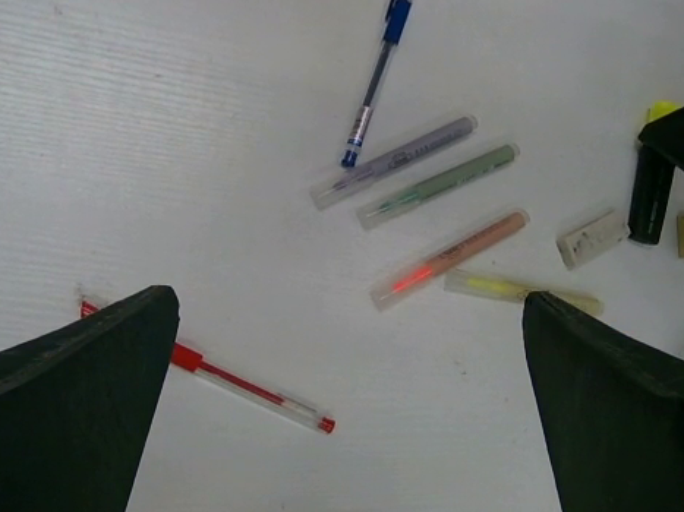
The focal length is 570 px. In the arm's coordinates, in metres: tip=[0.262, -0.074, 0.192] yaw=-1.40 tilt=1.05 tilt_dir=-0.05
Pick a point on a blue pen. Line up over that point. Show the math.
Blue pen: at (400, 2)
Where the gripper would land: (240, 302)
Error right in the picture ≈ 0.089 m
Error up in the picture ≈ 0.187 m
Picture right, in the arm's axes = (cos(yaw), sin(yaw)) = (cos(-1.40), sin(-1.40)) = (0.170, -0.985)
Picture up, in the arm's axes = (-sin(yaw), cos(yaw)) = (0.985, 0.170)
Move = error right × picture right + error up × picture up = 0.089 × (0.170, -0.985) + 0.187 × (0.985, 0.170) = (0.199, -0.056) m
Goal = tip + move = (0.262, -0.074) + (0.199, -0.056) = (0.461, -0.130) m
Length of the move = √(0.199² + (-0.056)²) = 0.207 m
Lined up before the move (within 0.02 m)? 0.207 ≥ 0.02, so no
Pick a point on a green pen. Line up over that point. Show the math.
Green pen: at (400, 202)
Where the gripper would land: (240, 302)
Error right in the picture ≈ 0.093 m
Error up in the picture ≈ 0.061 m
Picture right, in the arm's axes = (cos(yaw), sin(yaw)) = (cos(-1.40), sin(-1.40)) = (0.170, -0.985)
Picture up, in the arm's axes = (-sin(yaw), cos(yaw)) = (0.985, 0.170)
Move = error right × picture right + error up × picture up = 0.093 × (0.170, -0.985) + 0.061 × (0.985, 0.170) = (0.076, -0.081) m
Goal = tip + move = (0.262, -0.074) + (0.076, -0.081) = (0.338, -0.155) m
Length of the move = √(0.076² + (-0.081)²) = 0.111 m
Lined up before the move (within 0.02 m)? 0.111 ≥ 0.02, so no
